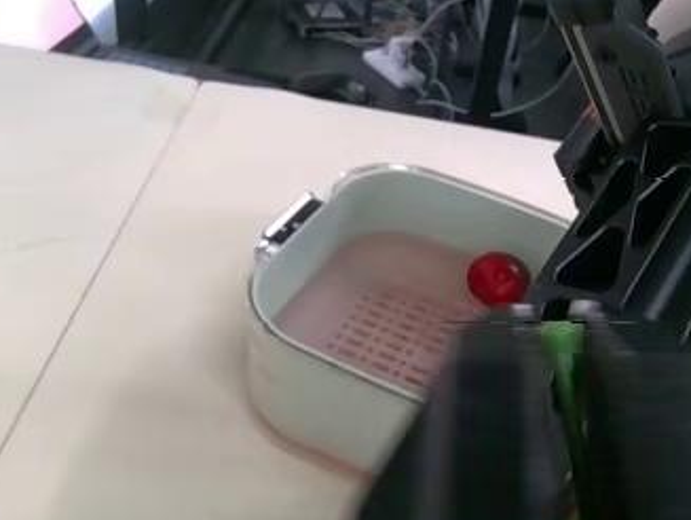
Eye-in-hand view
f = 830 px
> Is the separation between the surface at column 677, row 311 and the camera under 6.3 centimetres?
no
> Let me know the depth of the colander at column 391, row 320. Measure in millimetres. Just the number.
420
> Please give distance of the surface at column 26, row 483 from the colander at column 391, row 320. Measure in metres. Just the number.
0.175
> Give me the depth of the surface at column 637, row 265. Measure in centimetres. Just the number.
11.3
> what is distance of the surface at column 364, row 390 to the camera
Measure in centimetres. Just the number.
33.4
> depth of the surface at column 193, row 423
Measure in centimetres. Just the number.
39.1
